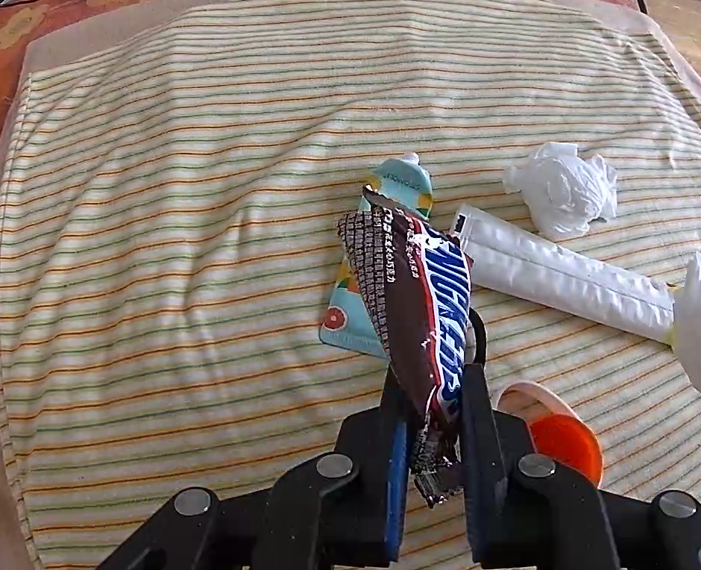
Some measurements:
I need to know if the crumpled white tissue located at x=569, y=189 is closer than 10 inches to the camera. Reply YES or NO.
YES
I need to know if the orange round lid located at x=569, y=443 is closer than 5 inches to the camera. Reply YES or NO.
NO
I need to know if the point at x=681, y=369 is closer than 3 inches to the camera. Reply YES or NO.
NO
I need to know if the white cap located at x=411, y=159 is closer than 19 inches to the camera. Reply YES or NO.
YES
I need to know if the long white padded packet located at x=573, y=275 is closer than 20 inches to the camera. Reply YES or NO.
YES
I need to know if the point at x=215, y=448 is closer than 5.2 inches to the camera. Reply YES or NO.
NO
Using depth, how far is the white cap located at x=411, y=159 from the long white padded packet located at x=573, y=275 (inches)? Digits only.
4.1
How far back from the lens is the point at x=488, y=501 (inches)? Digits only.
2.7
